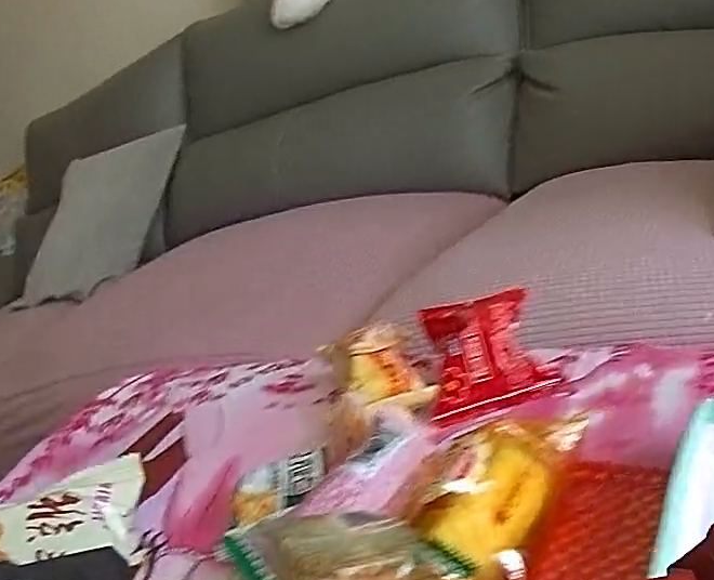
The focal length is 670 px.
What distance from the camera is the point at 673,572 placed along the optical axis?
102 millimetres

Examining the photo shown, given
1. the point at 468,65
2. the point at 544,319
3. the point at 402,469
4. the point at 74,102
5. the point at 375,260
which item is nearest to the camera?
the point at 402,469

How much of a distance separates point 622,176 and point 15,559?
81.9 cm

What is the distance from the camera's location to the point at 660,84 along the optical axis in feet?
2.863

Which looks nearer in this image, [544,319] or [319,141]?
[544,319]

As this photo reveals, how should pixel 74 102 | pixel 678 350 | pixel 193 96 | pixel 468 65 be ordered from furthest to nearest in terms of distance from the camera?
pixel 74 102 > pixel 193 96 > pixel 468 65 > pixel 678 350

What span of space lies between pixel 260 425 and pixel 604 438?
0.234m

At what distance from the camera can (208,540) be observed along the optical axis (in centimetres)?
34.7

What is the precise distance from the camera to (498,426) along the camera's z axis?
0.906 feet

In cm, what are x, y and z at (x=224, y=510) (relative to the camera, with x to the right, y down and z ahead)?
(-8.1, 12.0, 36.8)

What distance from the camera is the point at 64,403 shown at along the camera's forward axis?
818mm

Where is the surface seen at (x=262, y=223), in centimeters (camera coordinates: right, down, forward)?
(-17.2, -12.3, 118.6)

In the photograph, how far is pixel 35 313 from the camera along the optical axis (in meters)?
1.303

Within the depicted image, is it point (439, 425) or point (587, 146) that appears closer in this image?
point (439, 425)

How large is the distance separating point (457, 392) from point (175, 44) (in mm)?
1419

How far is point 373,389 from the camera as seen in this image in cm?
39.2

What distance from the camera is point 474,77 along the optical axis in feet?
3.512

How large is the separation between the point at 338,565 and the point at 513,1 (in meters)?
1.104

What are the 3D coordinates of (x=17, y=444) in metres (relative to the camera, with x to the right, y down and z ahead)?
(-0.538, 0.186, 0.924)

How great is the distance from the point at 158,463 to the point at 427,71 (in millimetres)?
876

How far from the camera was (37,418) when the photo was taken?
2.842 ft

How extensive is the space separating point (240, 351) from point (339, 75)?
2.350ft

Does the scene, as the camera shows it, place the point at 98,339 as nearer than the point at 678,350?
No
